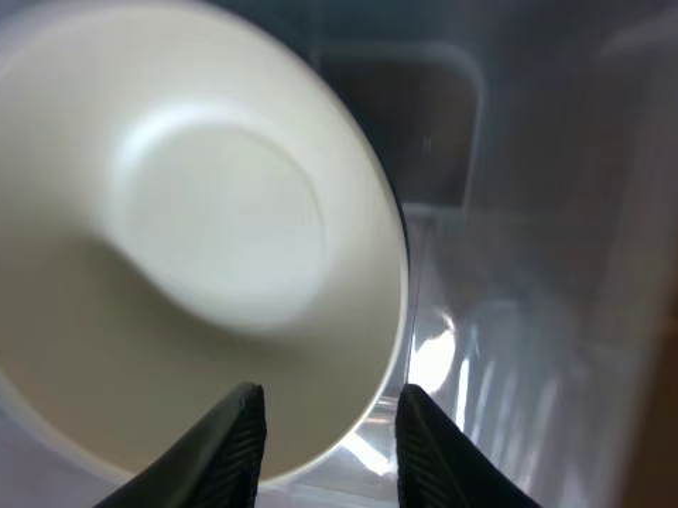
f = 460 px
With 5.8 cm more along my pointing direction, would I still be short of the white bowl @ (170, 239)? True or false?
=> True
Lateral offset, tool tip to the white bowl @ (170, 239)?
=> Left by 3.1 in
